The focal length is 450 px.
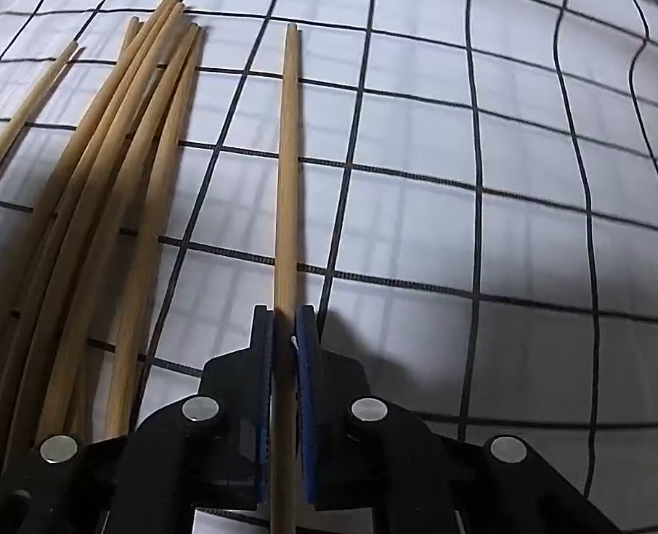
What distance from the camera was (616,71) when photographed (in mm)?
181

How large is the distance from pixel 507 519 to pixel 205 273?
0.363 feet

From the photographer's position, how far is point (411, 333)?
0.439 ft

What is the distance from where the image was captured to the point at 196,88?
16.5 cm

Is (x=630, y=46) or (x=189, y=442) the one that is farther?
(x=630, y=46)

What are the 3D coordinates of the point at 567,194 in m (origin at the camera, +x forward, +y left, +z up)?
(0.155, -0.094, 0.026)

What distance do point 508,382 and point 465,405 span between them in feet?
0.052

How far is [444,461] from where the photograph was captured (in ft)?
0.222

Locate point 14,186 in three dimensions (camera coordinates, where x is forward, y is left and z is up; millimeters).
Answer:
(144, 125, 29)

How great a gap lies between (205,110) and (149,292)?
7.5cm

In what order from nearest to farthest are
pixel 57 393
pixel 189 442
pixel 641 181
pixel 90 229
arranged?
pixel 189 442 → pixel 57 393 → pixel 90 229 → pixel 641 181

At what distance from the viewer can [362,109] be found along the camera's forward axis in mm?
164

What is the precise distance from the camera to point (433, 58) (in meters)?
0.178

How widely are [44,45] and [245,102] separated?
122 mm

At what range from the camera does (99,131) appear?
14.9cm

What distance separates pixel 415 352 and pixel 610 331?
0.074 m

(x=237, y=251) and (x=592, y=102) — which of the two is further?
(x=592, y=102)

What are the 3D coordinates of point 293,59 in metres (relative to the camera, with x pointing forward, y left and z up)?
(0.172, 0.013, 0.086)

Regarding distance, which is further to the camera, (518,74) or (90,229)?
(518,74)

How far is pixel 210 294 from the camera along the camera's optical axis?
13.5 cm

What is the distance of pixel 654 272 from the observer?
144 millimetres

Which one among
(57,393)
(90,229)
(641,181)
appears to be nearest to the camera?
(57,393)

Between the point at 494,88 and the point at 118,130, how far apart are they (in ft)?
0.512
